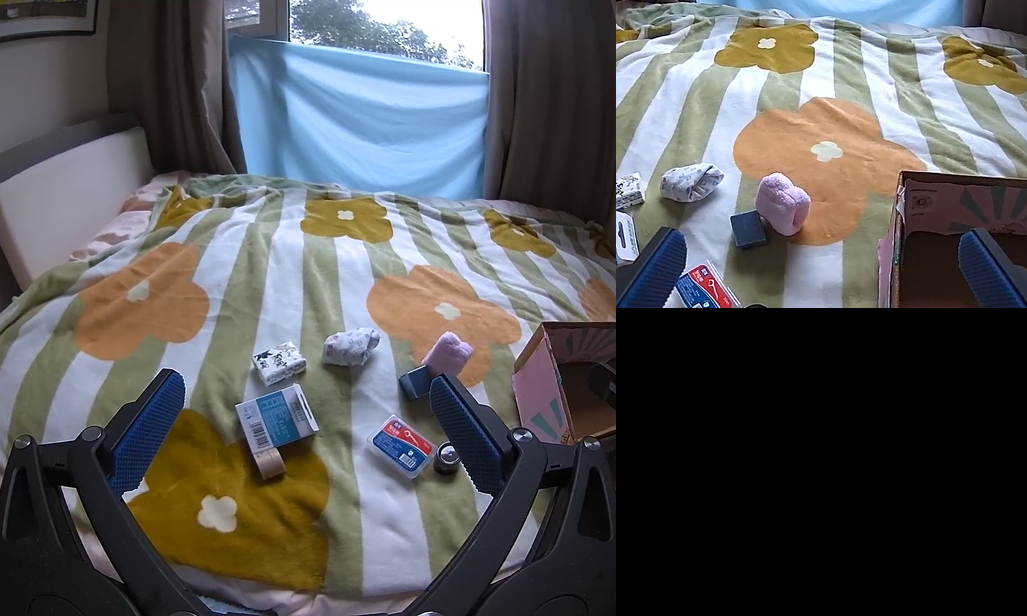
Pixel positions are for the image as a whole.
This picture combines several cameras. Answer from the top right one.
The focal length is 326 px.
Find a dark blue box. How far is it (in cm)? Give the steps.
Location: (747, 228)
Edge pixels: (745, 212), (753, 247)
Size in the image = sqrt((753 - 745)^2 + (247 - 212)^2) = 36 px
Physical size: about 4.1 cm
Distance from the camera = focal length * physical size / size in the image = 326 * 4.1 / 36 = 37.1 cm
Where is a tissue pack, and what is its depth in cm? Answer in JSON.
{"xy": [623, 191], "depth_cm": 37.5}
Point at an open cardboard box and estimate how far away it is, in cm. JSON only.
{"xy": [1025, 191], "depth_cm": 28.0}
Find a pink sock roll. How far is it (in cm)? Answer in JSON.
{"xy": [783, 202], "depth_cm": 33.3}
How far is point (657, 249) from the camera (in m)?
0.093
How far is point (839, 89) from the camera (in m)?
0.631
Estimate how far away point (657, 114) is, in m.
0.523
